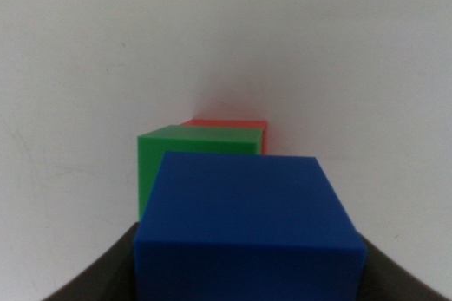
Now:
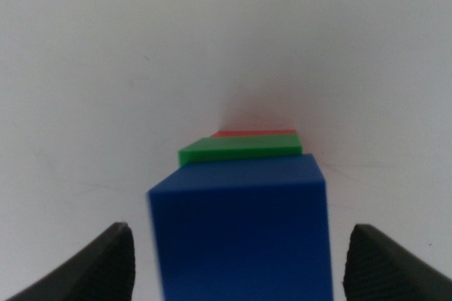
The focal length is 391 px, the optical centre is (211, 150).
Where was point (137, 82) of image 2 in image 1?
[112, 68]
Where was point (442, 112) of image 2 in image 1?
[411, 107]
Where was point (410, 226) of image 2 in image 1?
[375, 219]
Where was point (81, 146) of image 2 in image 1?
[56, 129]
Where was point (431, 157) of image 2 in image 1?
[398, 151]
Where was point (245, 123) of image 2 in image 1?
[217, 112]
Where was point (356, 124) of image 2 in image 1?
[325, 117]
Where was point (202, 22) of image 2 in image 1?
[177, 10]
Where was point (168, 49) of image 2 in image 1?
[143, 35]
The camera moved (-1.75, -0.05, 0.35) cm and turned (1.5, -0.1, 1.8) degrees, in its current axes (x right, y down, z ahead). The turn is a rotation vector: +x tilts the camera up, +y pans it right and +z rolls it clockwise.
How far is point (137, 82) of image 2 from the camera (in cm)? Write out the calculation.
Match in image 1: (112, 68)
Lens distortion: small
With the camera's turn undone = (112, 68) rotated by (-1.5, 0.1, -1.8) degrees = (111, 82)
Parallax in x = 111 − 137 = -26 px
Pixels from centre = 111 − 211 = -100 px
Depth = (focal length × move right − pixels from centre × move ahead) / parallax = (391 × (-1.75) − (-100) × 0.35) / (-26) = (-684.25 − (-35)) / (-26) = -649.25 / (-26) = 25.0 cm
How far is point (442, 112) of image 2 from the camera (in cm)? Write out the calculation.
Match in image 1: (411, 107)
Lens distortion: small
With the camera's turn undone = (411, 107) rotated by (-1.5, 0.1, -1.8) degrees = (410, 111)
Parallax in x = 410 − 442 = -32 px
Pixels from centre = 410 − 211 = 199 px
Depth = (focal length × move right − pixels from centre × move ahead) / parallax = (391 × (-1.75) − 199 × 0.35) / (-32) = (-684.25 − 69.65) / (-32) = -753.9 / (-32) = 23.6 cm
